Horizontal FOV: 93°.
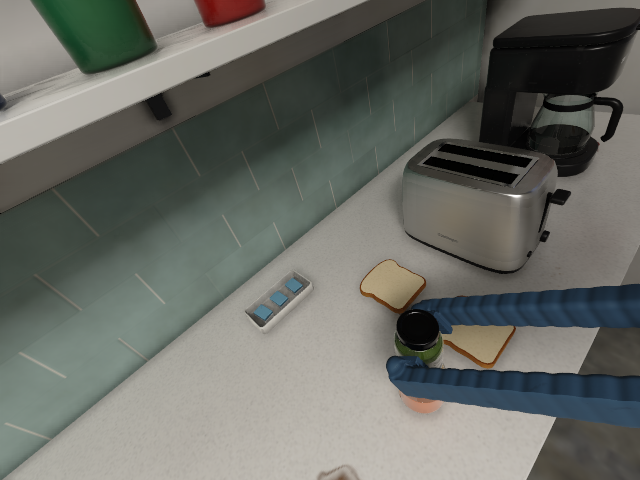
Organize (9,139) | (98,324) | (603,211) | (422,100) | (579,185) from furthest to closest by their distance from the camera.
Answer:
1. (422,100)
2. (579,185)
3. (603,211)
4. (98,324)
5. (9,139)

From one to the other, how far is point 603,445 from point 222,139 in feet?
5.13

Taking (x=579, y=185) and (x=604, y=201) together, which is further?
(x=579, y=185)

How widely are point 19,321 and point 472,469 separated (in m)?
0.70

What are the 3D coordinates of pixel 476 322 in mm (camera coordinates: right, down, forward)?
(185, 97, 362)

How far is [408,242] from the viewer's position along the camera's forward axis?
736 millimetres

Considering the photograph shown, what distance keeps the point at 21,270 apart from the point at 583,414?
690 millimetres

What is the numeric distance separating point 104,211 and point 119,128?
0.449 ft

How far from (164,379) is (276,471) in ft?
1.00

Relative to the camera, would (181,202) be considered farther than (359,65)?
No

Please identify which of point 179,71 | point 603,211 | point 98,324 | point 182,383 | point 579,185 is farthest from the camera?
point 579,185

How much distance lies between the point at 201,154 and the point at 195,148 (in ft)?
0.05

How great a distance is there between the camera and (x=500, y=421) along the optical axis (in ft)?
1.45

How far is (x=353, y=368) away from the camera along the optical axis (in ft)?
1.79

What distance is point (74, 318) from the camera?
53.5 cm

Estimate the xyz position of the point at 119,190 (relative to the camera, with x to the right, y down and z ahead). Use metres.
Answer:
(-0.333, -0.082, 0.510)

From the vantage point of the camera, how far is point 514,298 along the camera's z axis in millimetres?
319

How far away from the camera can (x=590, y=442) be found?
1.08m

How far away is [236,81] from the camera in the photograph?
22.63 inches

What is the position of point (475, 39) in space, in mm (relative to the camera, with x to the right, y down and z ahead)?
(545, -703, 1074)

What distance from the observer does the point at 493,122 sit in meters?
0.80

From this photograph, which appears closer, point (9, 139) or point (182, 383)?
point (9, 139)

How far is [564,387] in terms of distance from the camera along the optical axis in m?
0.23
